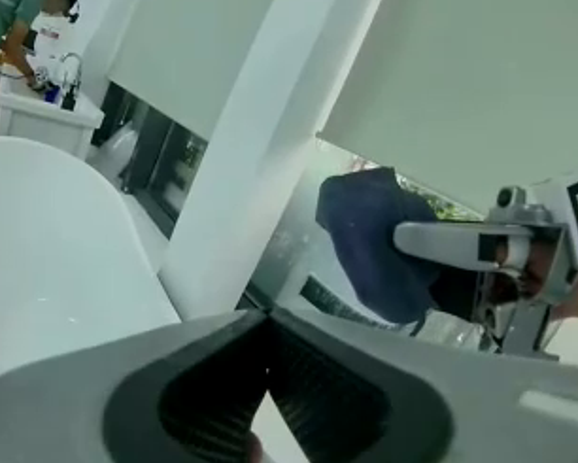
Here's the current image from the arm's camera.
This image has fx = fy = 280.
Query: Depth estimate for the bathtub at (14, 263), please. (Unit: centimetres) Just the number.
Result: 81.1
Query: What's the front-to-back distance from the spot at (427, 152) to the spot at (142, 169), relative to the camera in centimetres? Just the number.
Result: 79.7
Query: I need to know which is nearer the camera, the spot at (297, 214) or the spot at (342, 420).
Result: spot at (342, 420)
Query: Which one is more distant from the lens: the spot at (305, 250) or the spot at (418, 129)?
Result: spot at (305, 250)
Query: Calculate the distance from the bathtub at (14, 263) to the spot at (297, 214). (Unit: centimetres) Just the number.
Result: 108.9
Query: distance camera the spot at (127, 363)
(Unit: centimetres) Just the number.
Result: 7.0
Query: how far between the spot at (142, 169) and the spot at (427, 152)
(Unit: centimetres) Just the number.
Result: 139.2
